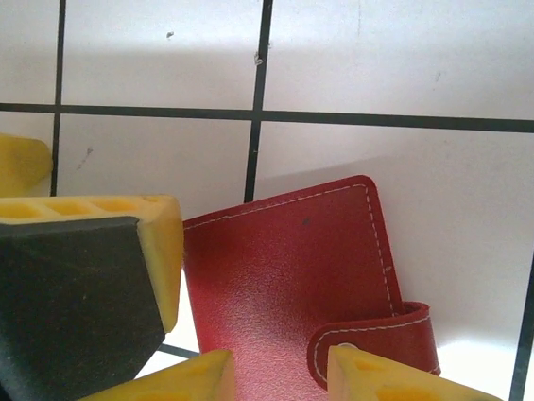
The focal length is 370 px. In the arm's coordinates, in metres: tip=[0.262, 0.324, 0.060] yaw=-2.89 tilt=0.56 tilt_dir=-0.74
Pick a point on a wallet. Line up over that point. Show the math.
Wallet: pixel (289, 271)
Going straight down, the gripper lands at: (310, 334)
Error right in the picture ≈ -0.007 m
Error up in the picture ≈ 0.020 m
Picture right, in the arm's axes = (cos(yaw), sin(yaw)) = (cos(-2.89), sin(-2.89)) = (-0.969, -0.249)
Picture up, in the arm's axes = (-sin(yaw), cos(yaw)) = (0.249, -0.969)
Move = error right * picture right + error up * picture up = -0.007 * (-0.969, -0.249) + 0.020 * (0.249, -0.969) = (0.012, -0.018) m
Target = tip + move = (0.262, 0.324) + (0.012, -0.018) = (0.274, 0.306) m
Distance to move = sqrt(0.012^2 + (-0.018)^2) = 0.022 m
Lined up before moving (within 0.02 m)? 0.022 >= 0.02, so no
